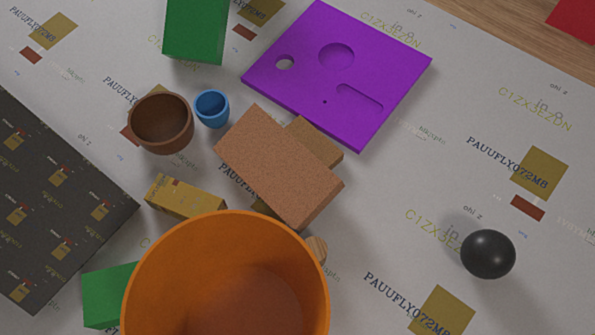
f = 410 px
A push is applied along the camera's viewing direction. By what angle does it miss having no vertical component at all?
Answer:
62 deg
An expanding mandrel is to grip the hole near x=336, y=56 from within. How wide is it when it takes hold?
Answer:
5.3cm
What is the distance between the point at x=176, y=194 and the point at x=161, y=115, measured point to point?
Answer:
14.2cm
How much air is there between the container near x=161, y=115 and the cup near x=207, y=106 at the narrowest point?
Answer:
0.4cm
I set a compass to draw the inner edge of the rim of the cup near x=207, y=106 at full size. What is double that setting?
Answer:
4.0cm
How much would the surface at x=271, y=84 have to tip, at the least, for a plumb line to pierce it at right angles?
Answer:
0 deg
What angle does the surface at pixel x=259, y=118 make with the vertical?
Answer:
72 deg
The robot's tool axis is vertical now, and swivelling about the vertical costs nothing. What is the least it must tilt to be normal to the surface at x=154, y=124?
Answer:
0 deg
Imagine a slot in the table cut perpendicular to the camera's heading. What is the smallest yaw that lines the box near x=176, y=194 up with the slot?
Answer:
23 deg
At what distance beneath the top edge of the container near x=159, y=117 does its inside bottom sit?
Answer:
3.0cm
